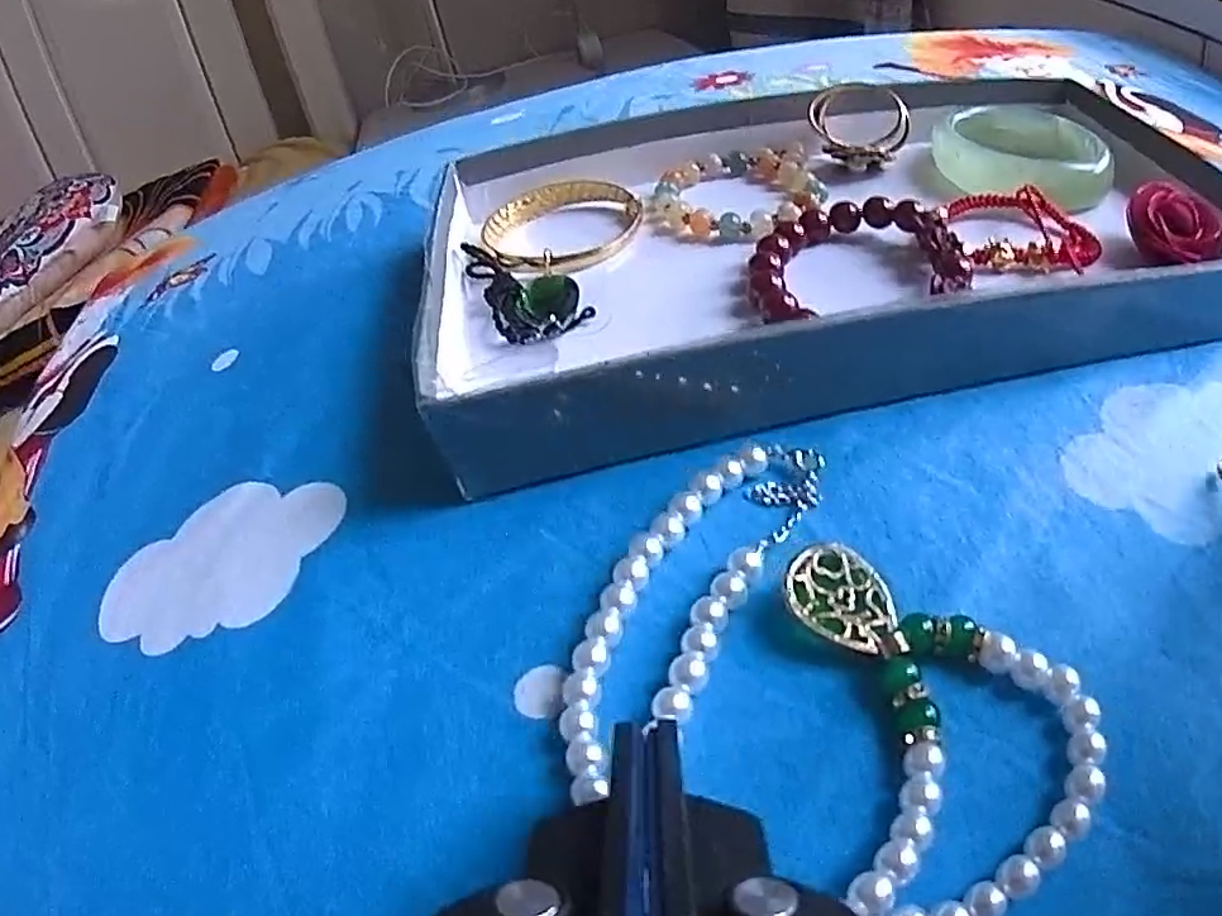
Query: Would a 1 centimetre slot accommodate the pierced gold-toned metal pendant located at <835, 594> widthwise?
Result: No
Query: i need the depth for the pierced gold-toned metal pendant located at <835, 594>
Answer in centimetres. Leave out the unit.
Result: 15.5
